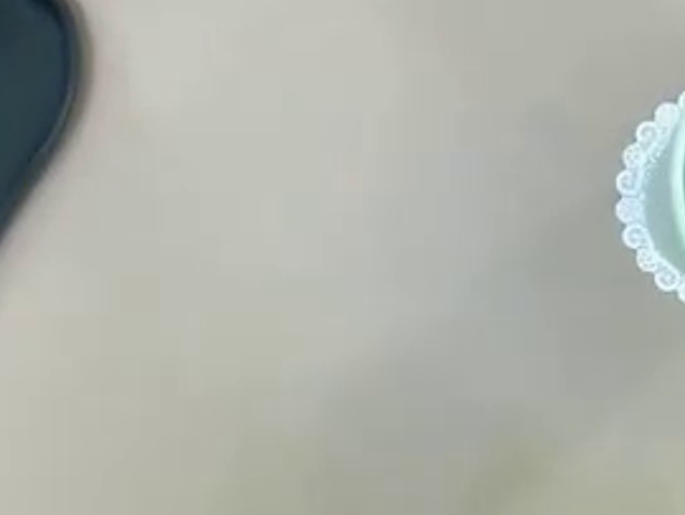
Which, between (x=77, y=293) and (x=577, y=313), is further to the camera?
(x=77, y=293)

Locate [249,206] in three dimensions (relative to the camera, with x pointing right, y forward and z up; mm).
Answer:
(-42, 412, 23)

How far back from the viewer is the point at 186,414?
42.1 centimetres

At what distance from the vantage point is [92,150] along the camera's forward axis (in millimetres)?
430

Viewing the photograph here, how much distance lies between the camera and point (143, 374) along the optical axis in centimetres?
42.6

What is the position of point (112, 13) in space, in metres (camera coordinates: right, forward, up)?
(-0.114, 0.427, 0.119)

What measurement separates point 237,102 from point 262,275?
3.12 inches

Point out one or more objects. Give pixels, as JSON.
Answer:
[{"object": "coaster", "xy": [650, 206]}]

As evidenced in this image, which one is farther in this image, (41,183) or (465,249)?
(41,183)

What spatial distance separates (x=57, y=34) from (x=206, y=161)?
0.345ft

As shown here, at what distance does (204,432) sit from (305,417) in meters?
0.05

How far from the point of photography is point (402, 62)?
397 millimetres

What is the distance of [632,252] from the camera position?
0.38 meters

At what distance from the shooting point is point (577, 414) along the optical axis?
15.04 inches

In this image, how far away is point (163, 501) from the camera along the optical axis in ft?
1.40

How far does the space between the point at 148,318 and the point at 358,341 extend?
0.10 metres

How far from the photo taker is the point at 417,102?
395 mm
